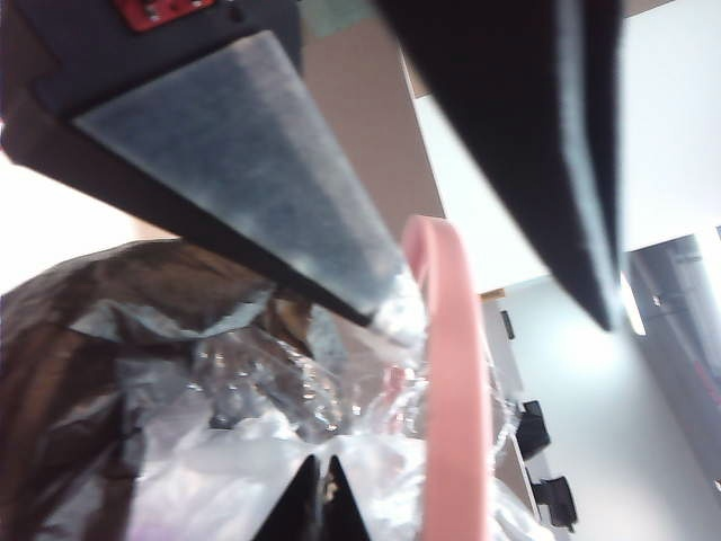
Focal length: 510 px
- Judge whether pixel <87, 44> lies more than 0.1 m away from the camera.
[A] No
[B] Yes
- A
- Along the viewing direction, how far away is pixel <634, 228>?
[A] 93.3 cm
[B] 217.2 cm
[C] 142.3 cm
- B
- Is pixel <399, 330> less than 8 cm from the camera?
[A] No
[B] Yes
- A
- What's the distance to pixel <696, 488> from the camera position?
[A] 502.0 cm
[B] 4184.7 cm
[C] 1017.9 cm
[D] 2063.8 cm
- A
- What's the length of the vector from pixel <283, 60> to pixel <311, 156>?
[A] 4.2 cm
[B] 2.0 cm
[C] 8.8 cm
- B
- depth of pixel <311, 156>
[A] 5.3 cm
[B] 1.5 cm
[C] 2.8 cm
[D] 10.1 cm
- D
